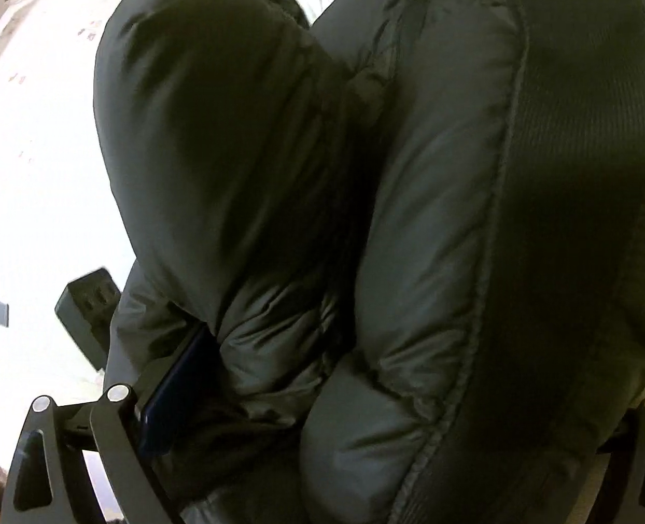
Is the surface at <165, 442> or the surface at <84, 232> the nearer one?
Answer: the surface at <165, 442>
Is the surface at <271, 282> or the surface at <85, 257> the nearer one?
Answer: the surface at <271, 282>
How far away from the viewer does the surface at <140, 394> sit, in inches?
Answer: approx. 3.0 in
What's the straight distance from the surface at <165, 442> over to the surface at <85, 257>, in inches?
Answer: approx. 40.1 in
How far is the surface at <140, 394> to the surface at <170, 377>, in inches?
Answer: approx. 0.4 in
